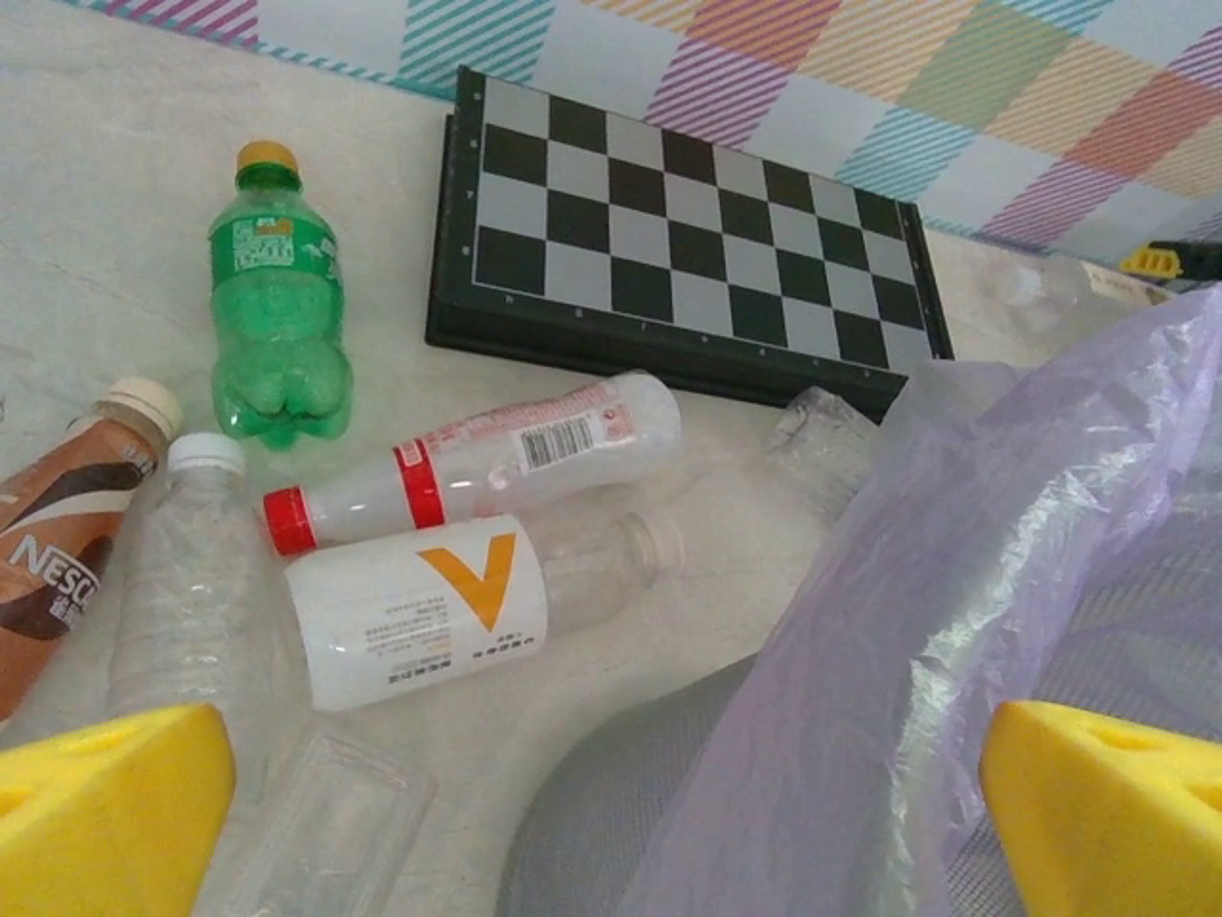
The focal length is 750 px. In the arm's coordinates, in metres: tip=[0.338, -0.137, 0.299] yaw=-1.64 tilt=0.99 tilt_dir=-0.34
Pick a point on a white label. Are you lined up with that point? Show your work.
White label: pixel (411, 616)
Where the gripper would land if lowered straight down: (359, 821)
Error right in the image ≈ 0.003 m
Error up in the image ≈ 0.071 m
Image right, in the arm's axes = (cos(yaw), sin(yaw)) = (cos(-1.64), sin(-1.64)) = (-0.069, -0.998)
Image up, in the arm's axes = (-sin(yaw), cos(yaw)) = (0.998, -0.069)
Move = error right × image right + error up × image up = 0.003 × (-0.069, -0.998) + 0.071 × (0.998, -0.069) = (0.071, -0.008) m
Goal = tip + move = (0.338, -0.137) + (0.071, -0.008) = (0.409, -0.145) m
Length of the move = √(0.071² + (-0.008)²) = 0.071 m
Lined up (within 0.02 m)? 0.071 ≥ 0.02, so no
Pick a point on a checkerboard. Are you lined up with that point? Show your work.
Checkerboard: pixel (688, 249)
Where the gripper would land if lowered straight down: (359, 821)
Error right in the image ≈ 0.148 m
Error up in the image ≈ 0.325 m
Image right, in the arm's axes = (cos(yaw), sin(yaw)) = (cos(-1.64), sin(-1.64)) = (-0.069, -0.998)
Image up, in the arm's axes = (-sin(yaw), cos(yaw)) = (0.998, -0.069)
Move = error right × image right + error up × image up = 0.148 × (-0.069, -0.998) + 0.325 × (0.998, -0.069) = (0.314, -0.170) m
Goal = tip + move = (0.338, -0.137) + (0.314, -0.170) = (0.652, -0.307) m
Length of the move = √(0.314² + (-0.170)²) = 0.357 m
Lined up (within 0.02 m)? 0.357 ≥ 0.02, so no
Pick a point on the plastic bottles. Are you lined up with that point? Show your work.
Plastic bottles: pixel (478, 459)
Where the gripper would land if lowered straight down: (359, 821)
Error right in the image ≈ 0.027 m
Error up in the image ≈ 0.151 m
Image right, in the arm's axes = (cos(yaw), sin(yaw)) = (cos(-1.64), sin(-1.64)) = (-0.069, -0.998)
Image up, in the arm's axes = (-sin(yaw), cos(yaw)) = (0.998, -0.069)
Move = error right × image right + error up × image up = 0.027 × (-0.069, -0.998) + 0.151 × (0.998, -0.069) = (0.149, -0.037) m
Goal = tip + move = (0.338, -0.137) + (0.149, -0.037) = (0.487, -0.174) m
Length of the move = √(0.149² + (-0.037)²) = 0.154 m
Lined up (within 0.02 m)? 0.154 ≥ 0.02, so no
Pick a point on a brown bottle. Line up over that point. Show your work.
Brown bottle: pixel (58, 545)
Where the gripper would land if lowered straight down: (359, 821)
Error right in the image ≈ -0.127 m
Error up in the image ≈ 0.089 m
Image right, in the arm's axes = (cos(yaw), sin(yaw)) = (cos(-1.64), sin(-1.64)) = (-0.069, -0.998)
Image up, in the arm's axes = (-sin(yaw), cos(yaw)) = (0.998, -0.069)
Move = error right × image right + error up × image up = -0.127 × (-0.069, -0.998) + 0.089 × (0.998, -0.069) = (0.098, 0.121) m
Goal = tip + move = (0.338, -0.137) + (0.098, 0.121) = (0.436, -0.016) m
Length of the move = √(0.098² + 0.121²) = 0.156 m
Lined up before the move (within 0.02 m)? 0.156 ≥ 0.02, so no
